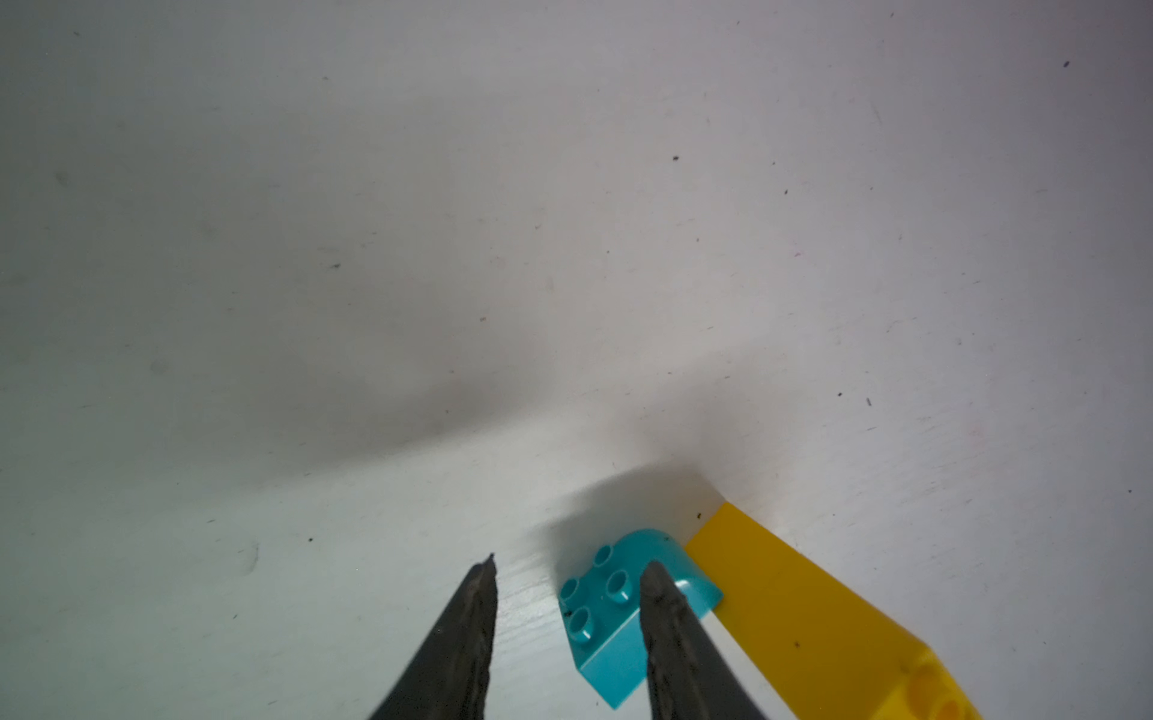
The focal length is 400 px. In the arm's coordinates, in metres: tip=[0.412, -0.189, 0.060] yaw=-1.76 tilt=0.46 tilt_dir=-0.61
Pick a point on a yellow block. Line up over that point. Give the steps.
Yellow block: at (847, 666)
Where the gripper would land: (541, 495)
Gap right in the image ≈ 0.066 m
Gap up in the image ≈ -0.021 m
Image right, in the arm's axes = (cos(yaw), sin(yaw)) = (cos(-1.76), sin(-1.76)) = (-0.188, -0.982)
Image up, in the arm's axes = (-sin(yaw), cos(yaw)) = (0.982, -0.188)
Move = gap right · image right + gap up · image up = 0.066 · (-0.188, -0.982) + (-0.021) · (0.982, -0.188) = (-0.033, -0.061) m
Target = tip + move = (0.412, -0.189) + (-0.033, -0.061) = (0.379, -0.250) m
Length of the move = √((-0.033)² + (-0.061)²) = 0.069 m
Lined up to begin with (within 0.02 m)? 0.069 ≥ 0.02, so no
